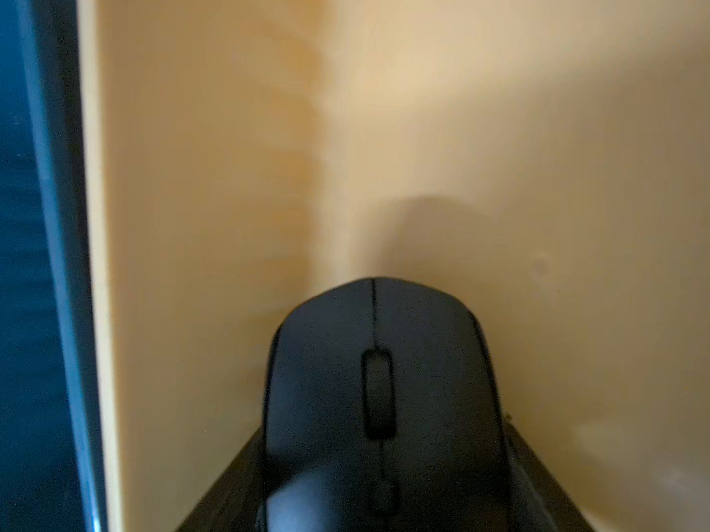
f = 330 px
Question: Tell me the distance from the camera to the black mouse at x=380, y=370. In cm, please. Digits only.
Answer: 7.6

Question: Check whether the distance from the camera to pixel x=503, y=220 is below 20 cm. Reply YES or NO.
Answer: YES.

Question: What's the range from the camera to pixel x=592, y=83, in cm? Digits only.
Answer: 7.4

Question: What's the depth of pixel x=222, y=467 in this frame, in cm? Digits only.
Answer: 10.4

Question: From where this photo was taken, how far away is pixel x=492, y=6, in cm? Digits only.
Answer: 8.2

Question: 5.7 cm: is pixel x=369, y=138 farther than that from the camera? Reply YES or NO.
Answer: YES.

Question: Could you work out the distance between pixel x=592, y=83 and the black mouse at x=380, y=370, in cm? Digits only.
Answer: 8.0

